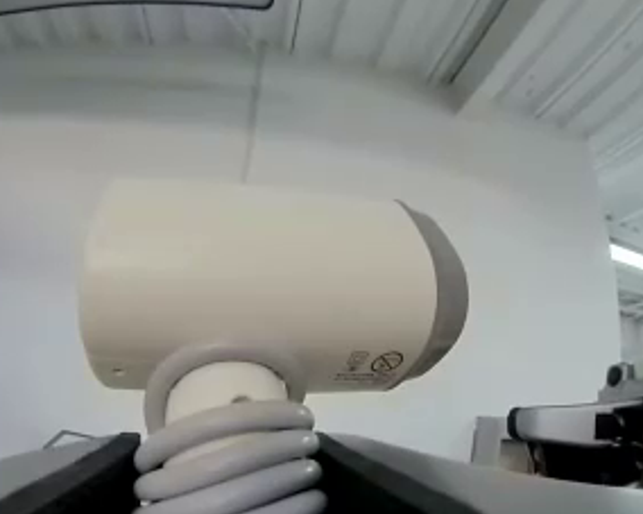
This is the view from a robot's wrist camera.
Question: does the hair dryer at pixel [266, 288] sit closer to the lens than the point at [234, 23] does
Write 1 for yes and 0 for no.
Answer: 1

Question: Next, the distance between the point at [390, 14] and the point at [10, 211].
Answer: About 192 centimetres

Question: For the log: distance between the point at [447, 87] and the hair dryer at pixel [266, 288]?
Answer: About 208 centimetres

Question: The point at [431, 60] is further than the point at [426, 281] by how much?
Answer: About 156 centimetres

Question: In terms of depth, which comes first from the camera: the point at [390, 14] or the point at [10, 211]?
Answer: The point at [10, 211]

